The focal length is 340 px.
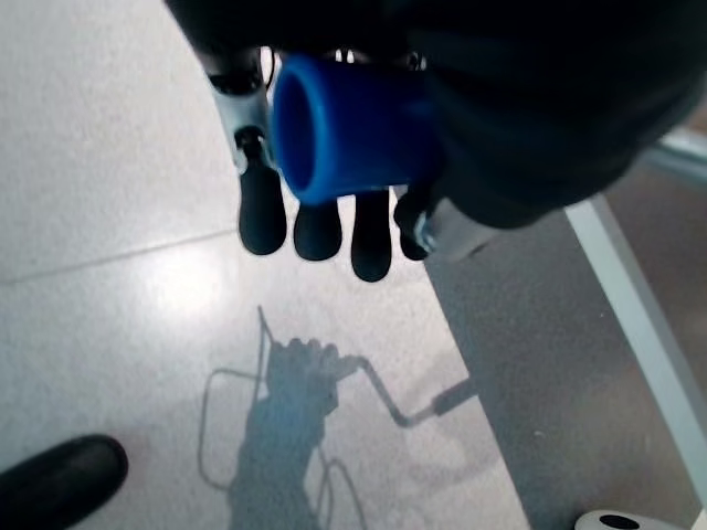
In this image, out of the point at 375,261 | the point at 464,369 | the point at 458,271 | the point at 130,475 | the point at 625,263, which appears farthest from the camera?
the point at 458,271

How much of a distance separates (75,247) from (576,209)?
0.55m

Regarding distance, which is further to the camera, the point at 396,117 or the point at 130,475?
the point at 130,475

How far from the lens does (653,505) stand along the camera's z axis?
51.5cm

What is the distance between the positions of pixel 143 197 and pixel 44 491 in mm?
301

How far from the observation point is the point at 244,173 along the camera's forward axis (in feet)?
0.37

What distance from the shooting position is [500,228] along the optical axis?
86mm

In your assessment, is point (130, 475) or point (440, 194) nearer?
point (440, 194)

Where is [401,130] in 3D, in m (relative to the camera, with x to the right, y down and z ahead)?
(0.010, -0.037, 0.084)

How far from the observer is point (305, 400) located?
0.41 meters

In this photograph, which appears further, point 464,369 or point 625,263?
point 464,369

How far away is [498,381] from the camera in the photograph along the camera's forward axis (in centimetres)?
49.3

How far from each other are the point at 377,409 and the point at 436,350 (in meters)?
0.12

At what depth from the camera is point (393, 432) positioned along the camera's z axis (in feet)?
1.42

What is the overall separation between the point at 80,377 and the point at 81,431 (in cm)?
5.1

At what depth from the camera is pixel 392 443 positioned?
429 mm

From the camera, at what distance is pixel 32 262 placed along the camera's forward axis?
1.155ft

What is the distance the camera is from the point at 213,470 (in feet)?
1.19

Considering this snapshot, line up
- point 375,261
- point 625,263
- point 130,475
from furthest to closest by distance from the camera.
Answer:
point 625,263 > point 130,475 > point 375,261

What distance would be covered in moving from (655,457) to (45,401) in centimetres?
80.5

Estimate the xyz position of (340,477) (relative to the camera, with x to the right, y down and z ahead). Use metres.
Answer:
(-0.024, 0.223, 0.401)

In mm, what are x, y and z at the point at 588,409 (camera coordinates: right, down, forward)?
(343, 189, 527)

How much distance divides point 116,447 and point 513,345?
1.636 feet
